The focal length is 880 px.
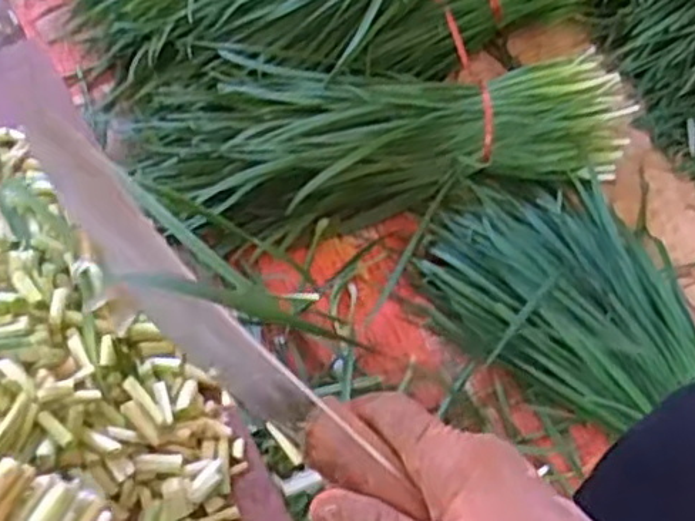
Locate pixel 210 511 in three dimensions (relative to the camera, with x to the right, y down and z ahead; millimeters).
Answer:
(-74, 135, 474)

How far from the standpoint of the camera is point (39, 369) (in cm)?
47.2

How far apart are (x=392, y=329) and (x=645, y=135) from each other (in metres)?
0.40

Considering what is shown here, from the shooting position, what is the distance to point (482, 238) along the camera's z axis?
0.90 metres

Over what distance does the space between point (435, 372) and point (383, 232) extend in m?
0.15

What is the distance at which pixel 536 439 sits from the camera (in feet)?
2.75

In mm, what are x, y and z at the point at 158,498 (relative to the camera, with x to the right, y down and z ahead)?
(-101, 128, 472)

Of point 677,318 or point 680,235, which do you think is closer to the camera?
point 677,318

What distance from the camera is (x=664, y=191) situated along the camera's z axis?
1011 mm

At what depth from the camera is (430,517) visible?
350 millimetres

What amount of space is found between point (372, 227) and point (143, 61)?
0.32m

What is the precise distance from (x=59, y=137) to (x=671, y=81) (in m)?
0.82

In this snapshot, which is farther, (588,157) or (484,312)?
(588,157)

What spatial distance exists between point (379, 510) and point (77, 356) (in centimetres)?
21.2

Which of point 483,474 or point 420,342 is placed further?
point 420,342

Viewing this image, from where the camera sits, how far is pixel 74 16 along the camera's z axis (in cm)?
103.9

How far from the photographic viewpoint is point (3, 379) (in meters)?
0.46

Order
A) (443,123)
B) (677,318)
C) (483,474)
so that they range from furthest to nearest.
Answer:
(443,123), (677,318), (483,474)

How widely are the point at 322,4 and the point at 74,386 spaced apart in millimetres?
597

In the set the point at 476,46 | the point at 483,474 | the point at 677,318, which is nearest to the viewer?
the point at 483,474

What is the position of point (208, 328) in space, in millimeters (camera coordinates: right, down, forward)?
(-60, 29, 380)

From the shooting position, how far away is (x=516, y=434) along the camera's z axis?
2.750 feet

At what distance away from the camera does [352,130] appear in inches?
34.58
